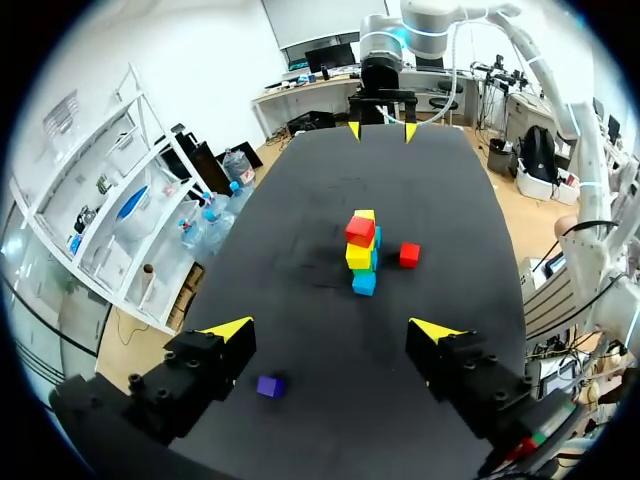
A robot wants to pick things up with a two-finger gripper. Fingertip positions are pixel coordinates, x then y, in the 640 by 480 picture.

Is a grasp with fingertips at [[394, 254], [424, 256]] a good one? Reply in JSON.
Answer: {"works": true}

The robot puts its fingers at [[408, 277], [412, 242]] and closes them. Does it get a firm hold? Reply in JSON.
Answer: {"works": true}

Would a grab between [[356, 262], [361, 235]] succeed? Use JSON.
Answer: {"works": false, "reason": "finger_hits_object"}

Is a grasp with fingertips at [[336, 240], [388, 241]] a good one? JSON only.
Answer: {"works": true}

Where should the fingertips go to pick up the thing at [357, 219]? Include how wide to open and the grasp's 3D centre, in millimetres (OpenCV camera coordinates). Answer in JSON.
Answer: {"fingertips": [[337, 244], [385, 245]], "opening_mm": 68, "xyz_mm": [44, 1, 294]}

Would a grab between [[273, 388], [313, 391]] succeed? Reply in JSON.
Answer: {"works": false, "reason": "finger_hits_object"}

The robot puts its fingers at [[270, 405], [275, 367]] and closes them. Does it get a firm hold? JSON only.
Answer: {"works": true}

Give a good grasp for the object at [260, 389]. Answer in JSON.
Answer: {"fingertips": [[269, 373], [277, 401]]}

